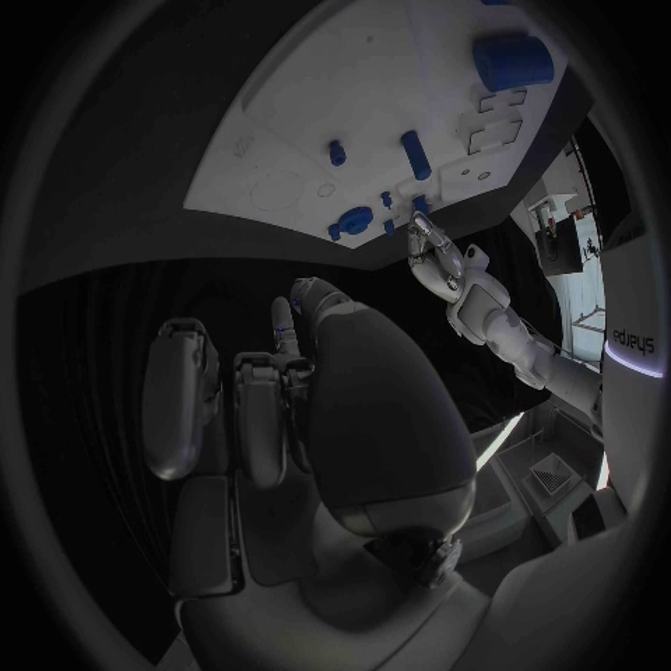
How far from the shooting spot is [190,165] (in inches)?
4.27

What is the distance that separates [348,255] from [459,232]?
417mm

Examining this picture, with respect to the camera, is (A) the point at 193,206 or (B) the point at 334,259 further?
(B) the point at 334,259

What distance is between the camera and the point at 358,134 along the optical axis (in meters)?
0.12

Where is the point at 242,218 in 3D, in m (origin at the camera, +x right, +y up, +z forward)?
(-0.117, 0.122, 0.212)

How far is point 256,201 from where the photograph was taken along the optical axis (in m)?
0.19

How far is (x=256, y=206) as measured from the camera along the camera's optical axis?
0.19 metres

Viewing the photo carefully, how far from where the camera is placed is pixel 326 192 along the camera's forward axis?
21.4cm

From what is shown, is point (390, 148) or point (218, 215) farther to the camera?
point (218, 215)

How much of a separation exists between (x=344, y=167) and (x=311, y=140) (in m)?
0.05

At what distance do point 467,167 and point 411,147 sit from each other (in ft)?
0.47

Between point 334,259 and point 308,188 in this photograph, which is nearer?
point 308,188

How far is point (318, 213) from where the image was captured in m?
0.26

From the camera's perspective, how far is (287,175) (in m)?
0.17

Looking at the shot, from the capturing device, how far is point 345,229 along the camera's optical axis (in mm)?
306

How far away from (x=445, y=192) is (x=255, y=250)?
13.67 inches

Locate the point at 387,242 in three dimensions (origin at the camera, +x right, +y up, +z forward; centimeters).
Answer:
(16.2, 21.2, 49.8)

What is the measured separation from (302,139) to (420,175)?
104 mm

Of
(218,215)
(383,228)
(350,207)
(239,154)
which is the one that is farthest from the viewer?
(383,228)

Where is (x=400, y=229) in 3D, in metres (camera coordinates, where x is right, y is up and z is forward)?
(0.171, 0.209, 0.419)

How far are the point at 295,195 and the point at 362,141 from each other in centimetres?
9.9

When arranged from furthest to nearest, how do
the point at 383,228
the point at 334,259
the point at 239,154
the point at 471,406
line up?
the point at 471,406 > the point at 334,259 > the point at 383,228 > the point at 239,154

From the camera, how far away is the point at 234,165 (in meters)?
0.13
